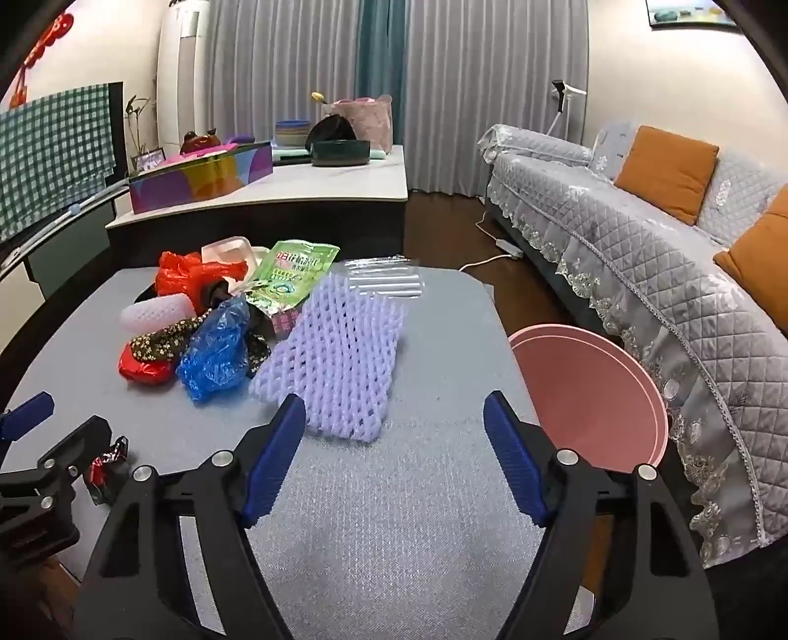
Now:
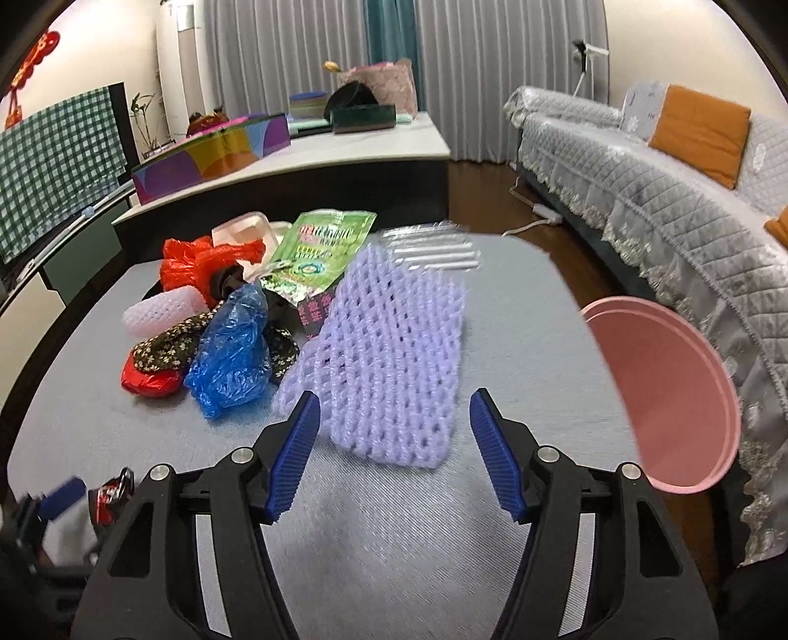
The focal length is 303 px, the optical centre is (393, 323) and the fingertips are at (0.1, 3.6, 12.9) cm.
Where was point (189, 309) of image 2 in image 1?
[181, 313]
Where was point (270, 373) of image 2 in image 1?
[247, 369]
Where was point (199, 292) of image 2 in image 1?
[189, 299]
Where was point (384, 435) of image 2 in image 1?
[331, 414]
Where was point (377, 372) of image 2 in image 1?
[329, 368]
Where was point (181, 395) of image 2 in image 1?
[171, 383]
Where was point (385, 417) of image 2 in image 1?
[333, 400]
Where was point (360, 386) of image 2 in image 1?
[315, 378]
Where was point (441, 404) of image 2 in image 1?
[376, 395]
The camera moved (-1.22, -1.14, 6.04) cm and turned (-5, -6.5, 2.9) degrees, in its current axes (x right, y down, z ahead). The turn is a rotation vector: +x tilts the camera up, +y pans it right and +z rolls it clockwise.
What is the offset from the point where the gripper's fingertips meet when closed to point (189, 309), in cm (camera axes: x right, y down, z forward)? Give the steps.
Same point in image 1: (181, 313)
Lens distortion: too large to triangulate
Estimated depth ≈ 22.0 cm
Right of the camera ≈ -17.7 cm
Down from the camera ≈ -1.2 cm
Offset = (right, down, depth) − fingertips = (-17.7, -1.2, 22.0) − (0.1, 3.6, 12.9) = (-17.8, -4.8, 9.1) cm
Between the fingers? no
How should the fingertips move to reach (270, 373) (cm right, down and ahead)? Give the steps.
Same point in image 1: (247, 369)
Lens distortion: small
Corrected for the turn = (247, 369) rotated by (5, 6.5, -2.9) degrees = (290, 347)
Parallax in y = 347 − 373 = -26 px
Pixels from centre = 347 − 323 = 24 px
Depth = (focal length × move down − pixels from centre × move ahead) ÷ parallax = (303 × (-1.14) − 24 × 6.04) ÷ (-26) = (-345.42 − 144.96) ÷ (-26) = -490.38 ÷ (-26) = 18.9 cm
Right of the camera ≈ -8.2 cm
Down from the camera ≈ 3.4 cm
Offset = (right, down, depth) − fingertips = (-8.2, 3.4, 18.9) − (0.1, 3.6, 12.9) = (-8.3, -0.2, 6.0) cm
Between the fingers? no
